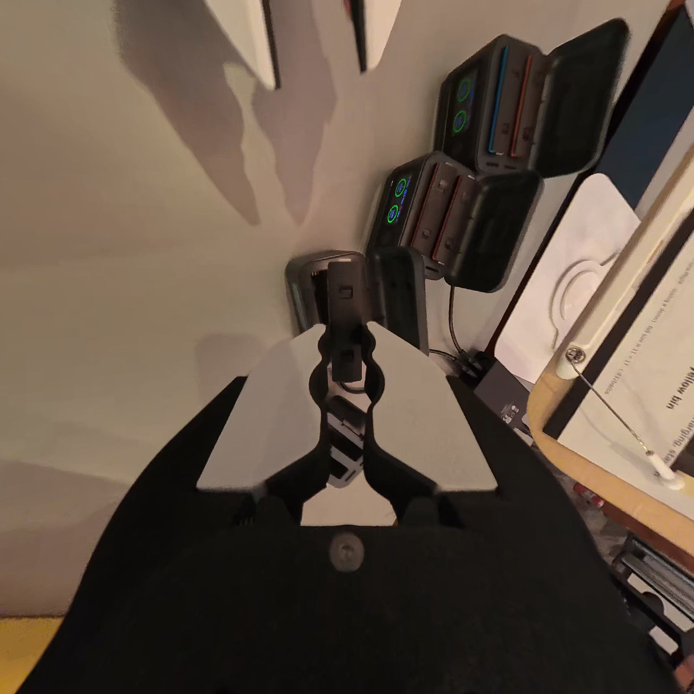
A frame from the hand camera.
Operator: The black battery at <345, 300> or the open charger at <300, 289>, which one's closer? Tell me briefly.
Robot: The black battery, I think.
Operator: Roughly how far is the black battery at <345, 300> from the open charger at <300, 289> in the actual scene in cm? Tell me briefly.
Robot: About 6.0 centimetres, straight-line.
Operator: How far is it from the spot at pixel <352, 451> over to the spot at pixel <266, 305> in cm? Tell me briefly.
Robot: roughly 13.7 centimetres
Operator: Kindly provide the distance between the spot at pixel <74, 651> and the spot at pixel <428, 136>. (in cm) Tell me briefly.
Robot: Straight line: 30.0 centimetres.
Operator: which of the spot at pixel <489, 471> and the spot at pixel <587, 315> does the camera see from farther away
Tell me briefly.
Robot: Probably the spot at pixel <587, 315>.
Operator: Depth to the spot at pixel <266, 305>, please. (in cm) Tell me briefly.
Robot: Maybe 22.5 centimetres.
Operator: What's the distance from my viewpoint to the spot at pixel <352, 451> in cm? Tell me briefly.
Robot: About 24.1 centimetres.
